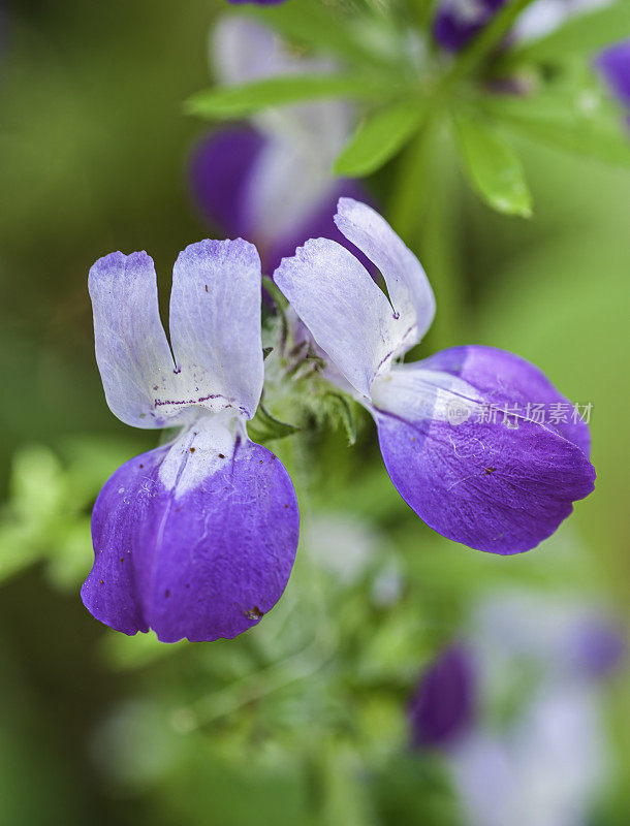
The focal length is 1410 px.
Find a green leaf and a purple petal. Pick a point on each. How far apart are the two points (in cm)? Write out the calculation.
Green leaf: pixel (283, 93), depth ≈ 8.7 cm
Purple petal: pixel (478, 453), depth ≈ 7.3 cm
Gap in the image plane ≈ 2.4 cm
Depth gap = 8.7 - 7.3 = 1.4 cm
Straight-line distance = sqrt(gap in the image plane^2 + depth gap^2) = sqrt(2.4^2 + 1.4^2) = 2.8 cm
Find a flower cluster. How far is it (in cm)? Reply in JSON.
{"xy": [234, 487], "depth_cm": 7.1}
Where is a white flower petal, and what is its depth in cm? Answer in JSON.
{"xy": [130, 339], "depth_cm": 7.3}
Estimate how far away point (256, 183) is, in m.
0.12
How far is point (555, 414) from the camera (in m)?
0.07
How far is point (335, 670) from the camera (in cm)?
10.0
